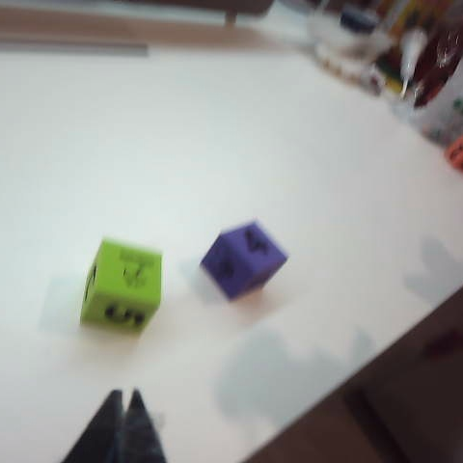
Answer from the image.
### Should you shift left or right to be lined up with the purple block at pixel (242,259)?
right

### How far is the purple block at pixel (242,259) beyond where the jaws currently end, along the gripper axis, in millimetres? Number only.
264

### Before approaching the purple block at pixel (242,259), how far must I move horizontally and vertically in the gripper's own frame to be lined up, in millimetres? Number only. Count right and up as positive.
(73, -130)

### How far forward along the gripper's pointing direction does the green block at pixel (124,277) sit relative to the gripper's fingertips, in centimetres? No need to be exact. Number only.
20

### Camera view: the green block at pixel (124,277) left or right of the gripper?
left

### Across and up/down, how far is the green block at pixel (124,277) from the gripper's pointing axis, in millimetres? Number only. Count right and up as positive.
(-25, -106)

